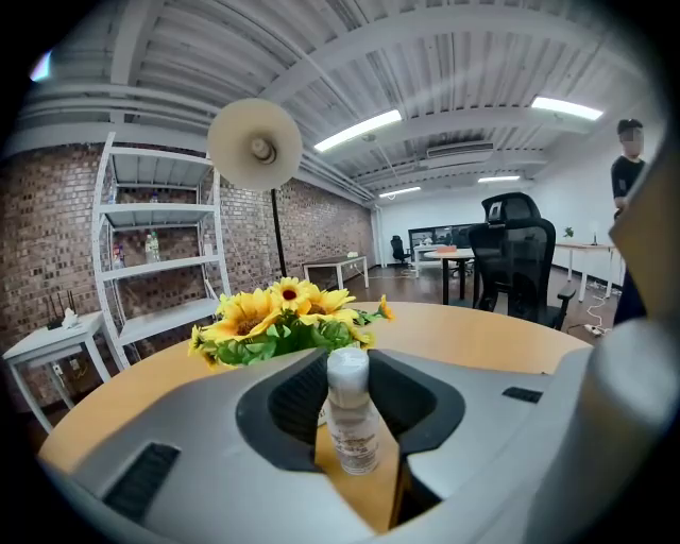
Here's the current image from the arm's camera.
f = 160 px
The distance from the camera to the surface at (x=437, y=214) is 4.58 m.
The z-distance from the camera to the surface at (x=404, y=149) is 2.90 m.
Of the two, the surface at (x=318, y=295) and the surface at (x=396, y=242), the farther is the surface at (x=396, y=242).
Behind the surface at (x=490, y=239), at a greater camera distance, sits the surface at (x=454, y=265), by 3.31 m.
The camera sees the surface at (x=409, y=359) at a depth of 0.08 m.
